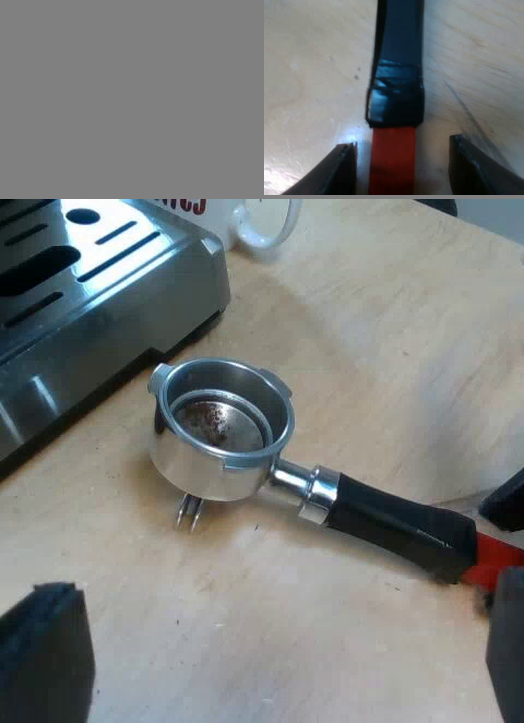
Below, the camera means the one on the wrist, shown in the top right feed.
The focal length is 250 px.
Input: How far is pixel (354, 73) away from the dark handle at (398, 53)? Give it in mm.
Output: The vector from pixel (354, 73) to the dark handle at (398, 53) has a length of 36 mm.
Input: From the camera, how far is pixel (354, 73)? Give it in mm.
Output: Along the camera's viewing axis, pixel (354, 73) is 130 mm out.
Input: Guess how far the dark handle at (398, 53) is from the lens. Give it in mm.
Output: From where the picture was taken, the dark handle at (398, 53) is about 103 mm away.
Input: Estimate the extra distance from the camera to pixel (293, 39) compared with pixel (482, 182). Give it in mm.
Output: The additional distance from the camera to pixel (293, 39), beyond pixel (482, 182), is 50 mm.
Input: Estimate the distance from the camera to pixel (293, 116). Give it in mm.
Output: Pixel (293, 116) is at a depth of 124 mm.
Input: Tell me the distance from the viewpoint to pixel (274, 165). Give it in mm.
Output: In this image, the depth of pixel (274, 165) is roughly 120 mm.
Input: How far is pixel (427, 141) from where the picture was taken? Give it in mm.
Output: As far as I can tell, pixel (427, 141) is 129 mm from the camera.
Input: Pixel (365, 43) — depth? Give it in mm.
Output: The camera sees pixel (365, 43) at a depth of 133 mm.
